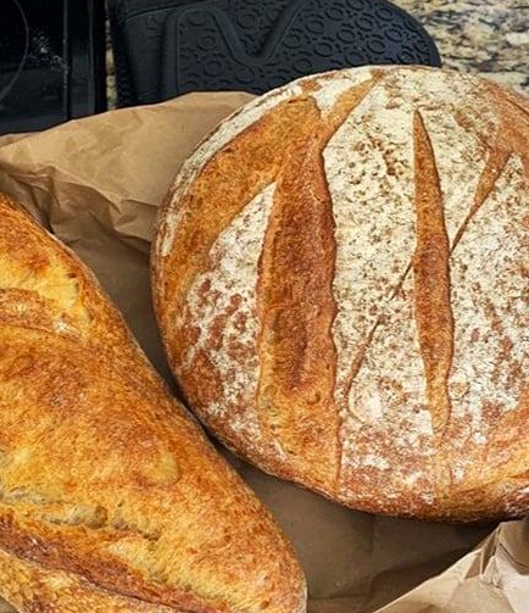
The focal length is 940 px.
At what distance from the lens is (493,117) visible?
0.72 metres

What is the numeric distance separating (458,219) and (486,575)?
9.5 inches

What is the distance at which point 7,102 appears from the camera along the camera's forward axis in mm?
885

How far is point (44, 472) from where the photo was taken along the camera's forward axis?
0.60 m

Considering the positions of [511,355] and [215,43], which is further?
[215,43]

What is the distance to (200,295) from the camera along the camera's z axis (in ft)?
2.24

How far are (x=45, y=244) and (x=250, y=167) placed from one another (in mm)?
167

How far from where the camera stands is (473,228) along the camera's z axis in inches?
26.1

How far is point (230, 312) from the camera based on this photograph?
2.19 ft

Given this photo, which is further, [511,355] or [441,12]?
[441,12]

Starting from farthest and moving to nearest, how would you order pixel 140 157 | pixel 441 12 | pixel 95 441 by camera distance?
1. pixel 441 12
2. pixel 140 157
3. pixel 95 441

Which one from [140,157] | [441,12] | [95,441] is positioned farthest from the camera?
[441,12]

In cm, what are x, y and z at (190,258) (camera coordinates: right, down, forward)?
(-5, -4, 70)

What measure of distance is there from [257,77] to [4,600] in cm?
52

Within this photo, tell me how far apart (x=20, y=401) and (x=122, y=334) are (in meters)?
0.12

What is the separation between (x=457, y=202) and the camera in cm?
67

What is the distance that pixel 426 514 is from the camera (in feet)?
2.18

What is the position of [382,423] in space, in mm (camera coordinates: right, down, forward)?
(79, 79, 632)

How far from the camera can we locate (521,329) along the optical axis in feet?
2.09

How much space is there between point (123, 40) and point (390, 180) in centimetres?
39

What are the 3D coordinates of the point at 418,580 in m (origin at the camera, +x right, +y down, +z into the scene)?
(0.11, 0.19, 0.66)

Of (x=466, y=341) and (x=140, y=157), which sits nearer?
(x=466, y=341)

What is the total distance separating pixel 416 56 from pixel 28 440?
542 millimetres
